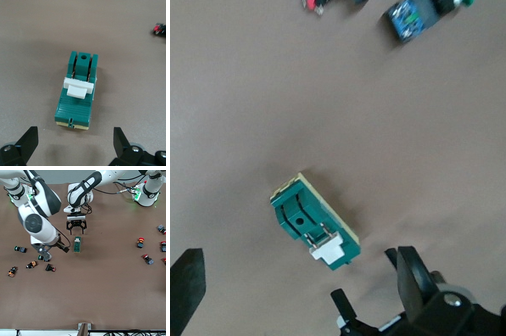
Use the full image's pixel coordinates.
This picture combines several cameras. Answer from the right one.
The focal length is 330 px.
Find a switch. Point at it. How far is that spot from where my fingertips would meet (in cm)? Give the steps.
Where the fingertips would meet: pixel (301, 253), depth ≈ 16.4 cm
Switch: pixel (313, 222), depth ≈ 35.5 cm
Forward = object depth - fingertip depth = 35.5 - 16.4 = 19.1 cm
Right of the fingertips ≈ 0.1 cm
Down from the fingertips ≈ 3.6 cm
Total distance = √(forward² + right² + down²) = √(19.1² + 0.1² + 3.6²) = 19.4 cm
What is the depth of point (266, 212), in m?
0.40
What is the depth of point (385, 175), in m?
0.39
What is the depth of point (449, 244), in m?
0.42
